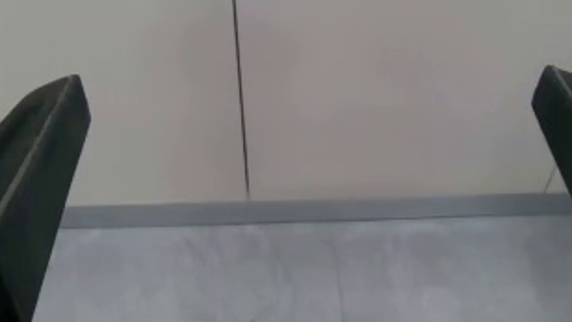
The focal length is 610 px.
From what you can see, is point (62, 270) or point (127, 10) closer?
point (127, 10)

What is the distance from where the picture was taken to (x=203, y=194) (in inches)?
33.64

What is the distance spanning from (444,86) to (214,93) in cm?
27.8

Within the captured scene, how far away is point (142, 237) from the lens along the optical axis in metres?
0.962

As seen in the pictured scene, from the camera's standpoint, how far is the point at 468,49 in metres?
0.691

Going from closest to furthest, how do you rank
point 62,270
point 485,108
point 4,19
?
point 4,19 → point 485,108 → point 62,270

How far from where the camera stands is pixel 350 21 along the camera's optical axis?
65.3 centimetres

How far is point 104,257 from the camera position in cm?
94.0

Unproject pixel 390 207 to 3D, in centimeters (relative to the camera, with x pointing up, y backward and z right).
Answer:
(-7.1, -96.5, 16.3)

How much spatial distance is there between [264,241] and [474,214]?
1.105ft

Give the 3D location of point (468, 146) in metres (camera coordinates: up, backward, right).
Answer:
(0.021, -0.814, 0.243)

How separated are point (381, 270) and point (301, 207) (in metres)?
0.154

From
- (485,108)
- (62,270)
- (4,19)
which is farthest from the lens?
(62,270)

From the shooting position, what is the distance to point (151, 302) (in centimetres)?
89.6

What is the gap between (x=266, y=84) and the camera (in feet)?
2.343

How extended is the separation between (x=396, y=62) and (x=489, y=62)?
0.360ft

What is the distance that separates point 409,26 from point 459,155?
0.773 ft

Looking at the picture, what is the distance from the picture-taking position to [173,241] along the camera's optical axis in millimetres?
958

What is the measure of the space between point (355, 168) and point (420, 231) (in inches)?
8.04

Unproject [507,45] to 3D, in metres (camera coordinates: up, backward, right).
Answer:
(0.133, -0.692, 0.254)

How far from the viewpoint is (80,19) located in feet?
2.070

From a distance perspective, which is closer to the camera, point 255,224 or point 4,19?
point 4,19
